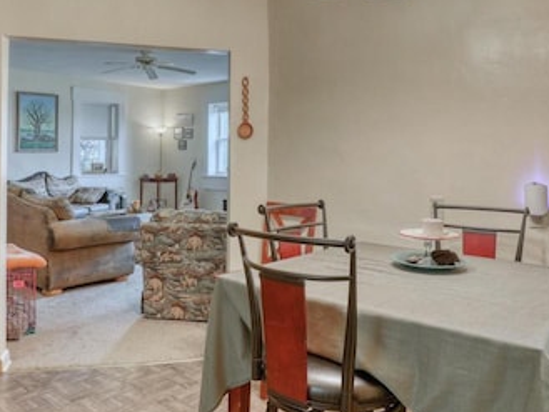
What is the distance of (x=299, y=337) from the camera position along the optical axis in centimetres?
143

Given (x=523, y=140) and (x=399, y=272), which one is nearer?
(x=399, y=272)

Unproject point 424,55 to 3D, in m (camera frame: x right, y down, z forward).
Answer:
(0.78, -0.79, 2.72)

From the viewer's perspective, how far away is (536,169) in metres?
2.40

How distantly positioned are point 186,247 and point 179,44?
1558 millimetres

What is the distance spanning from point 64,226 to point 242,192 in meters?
1.90

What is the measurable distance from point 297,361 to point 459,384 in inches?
15.6

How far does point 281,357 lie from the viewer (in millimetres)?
1471

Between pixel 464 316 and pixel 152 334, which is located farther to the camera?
pixel 152 334

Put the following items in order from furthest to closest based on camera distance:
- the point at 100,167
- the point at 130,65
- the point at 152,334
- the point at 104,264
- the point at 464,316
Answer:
the point at 100,167
the point at 130,65
the point at 104,264
the point at 152,334
the point at 464,316

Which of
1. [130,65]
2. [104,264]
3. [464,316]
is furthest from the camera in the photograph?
[130,65]

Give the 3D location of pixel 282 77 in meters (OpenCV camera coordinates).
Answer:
(0.05, -0.83, 3.37)

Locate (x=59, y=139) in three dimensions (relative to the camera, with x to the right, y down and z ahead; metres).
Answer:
(-3.17, -0.99, 7.73)

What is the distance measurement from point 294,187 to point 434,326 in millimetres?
2069

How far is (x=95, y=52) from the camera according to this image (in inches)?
239

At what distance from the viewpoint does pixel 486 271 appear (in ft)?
6.42

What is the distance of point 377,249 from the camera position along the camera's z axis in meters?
2.38

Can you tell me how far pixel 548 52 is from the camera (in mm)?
2313

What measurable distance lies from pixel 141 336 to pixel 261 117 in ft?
5.54

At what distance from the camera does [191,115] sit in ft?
28.7

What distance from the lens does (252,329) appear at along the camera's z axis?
1.62 metres

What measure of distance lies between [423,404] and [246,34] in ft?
8.54

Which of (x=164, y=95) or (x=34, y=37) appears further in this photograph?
(x=164, y=95)
